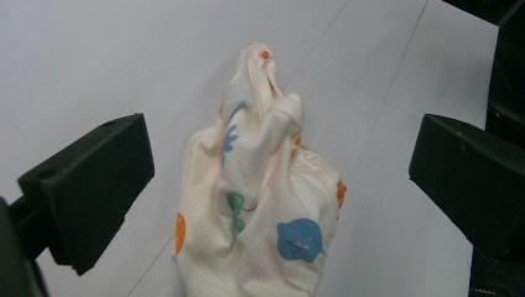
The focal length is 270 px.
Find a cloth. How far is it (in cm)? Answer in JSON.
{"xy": [260, 204], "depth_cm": 15.3}
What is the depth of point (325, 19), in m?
0.321
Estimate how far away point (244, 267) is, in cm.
15.0
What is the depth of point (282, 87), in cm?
25.3
